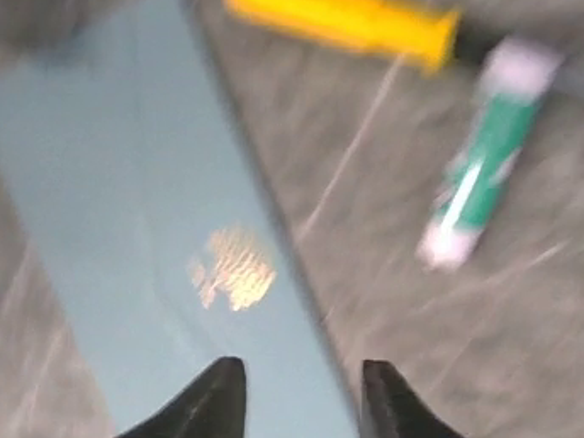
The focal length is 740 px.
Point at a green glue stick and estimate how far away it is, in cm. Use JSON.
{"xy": [522, 67], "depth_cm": 22.9}
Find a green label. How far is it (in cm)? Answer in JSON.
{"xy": [476, 174], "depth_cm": 24.3}
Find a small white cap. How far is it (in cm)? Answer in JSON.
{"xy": [447, 245], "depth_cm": 25.7}
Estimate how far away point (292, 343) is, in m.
0.30
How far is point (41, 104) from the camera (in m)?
0.31
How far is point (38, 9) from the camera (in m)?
0.30
